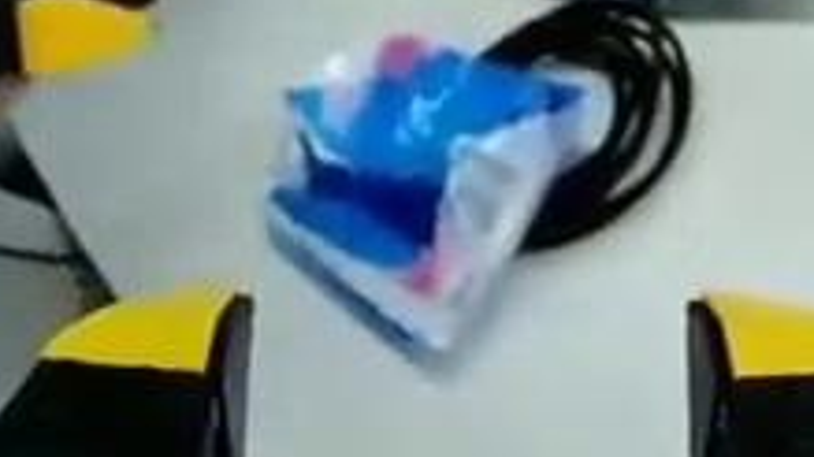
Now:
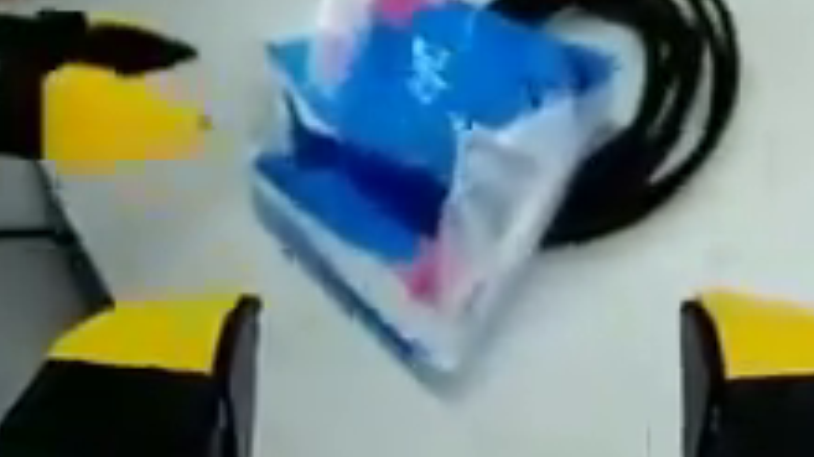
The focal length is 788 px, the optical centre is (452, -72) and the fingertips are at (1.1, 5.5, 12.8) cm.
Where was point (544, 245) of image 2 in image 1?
[523, 248]
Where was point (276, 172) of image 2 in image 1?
[290, 203]
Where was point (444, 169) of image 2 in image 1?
[439, 174]
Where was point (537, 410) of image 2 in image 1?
[523, 391]
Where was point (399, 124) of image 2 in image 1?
[400, 144]
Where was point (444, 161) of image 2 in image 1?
[439, 169]
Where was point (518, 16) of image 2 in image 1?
[504, 62]
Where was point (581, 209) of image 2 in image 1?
[555, 218]
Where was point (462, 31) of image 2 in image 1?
[456, 77]
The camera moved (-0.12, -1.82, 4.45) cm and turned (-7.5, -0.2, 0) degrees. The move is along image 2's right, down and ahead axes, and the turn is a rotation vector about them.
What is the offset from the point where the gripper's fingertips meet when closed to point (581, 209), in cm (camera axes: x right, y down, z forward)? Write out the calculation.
In image 1: (555, 218)
Lens distortion: significant, but it mostly cancels in the depth
Corrected for the turn = (555, 218) rotated by (7.5, 0.2, 0) degrees = (554, 106)
Shift in y = 106 - 209 = -103 px
Pixels from centre = 106 - (-72) = 178 px
Depth = (focal length * move down - pixels from centre * move ahead) / shift = (788 * (-1.82) - 178 * 4.45) / (-103) = (-1434.16 - 792.1) / (-103) = -2226.26 / (-103) = 21.6 cm
Right of the camera ≈ 3.7 cm
Down from the camera ≈ 8.2 cm
From the fingertips = (right, down, depth) - fingertips = (3.7, 8.2, 21.6) - (1.1, 5.5, 12.8) = (2.6, 2.7, 8.8) cm
Would the fingertips close on that exact spot? no
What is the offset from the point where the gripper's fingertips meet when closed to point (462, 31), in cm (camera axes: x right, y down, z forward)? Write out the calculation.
In image 1: (456, 77)
Lens distortion: small
Corrected for the turn = (456, 77) rotated by (7.5, 0.2, 0) degrees = (459, -28)
Shift in y = -28 - 31 = -59 px
Pixels from centre = -28 - (-72) = 44 px
Depth = (focal length * move down - pixels from centre * move ahead) / shift = (788 * (-1.82) - 44 * 4.45) / (-59) = (-1434.16 - 195.8) / (-59) = -1629.96 / (-59) = 27.6 cm
Right of the camera = (x - centre x) * depth / focal length = (462 - 452) * 27.6 / 788 = 0.4 cm
Down from the camera = (y - centre y) * depth / focal length = (31 - (-72)) * 27.6 / 788 = 3.6 cm
From the fingertips = (right, down, depth) - fingertips = (0.4, 3.6, 27.6) - (1.1, 5.5, 12.8) = (-0.7, -1.9, 14.8) cm
Would the fingertips close on that exact spot? no
